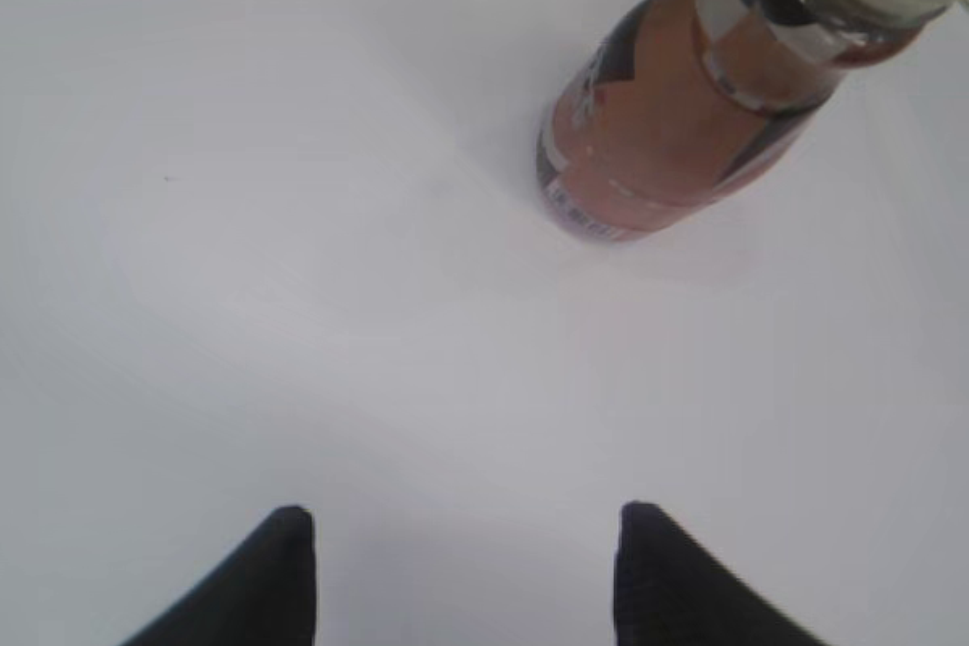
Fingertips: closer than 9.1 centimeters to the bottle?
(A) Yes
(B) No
B
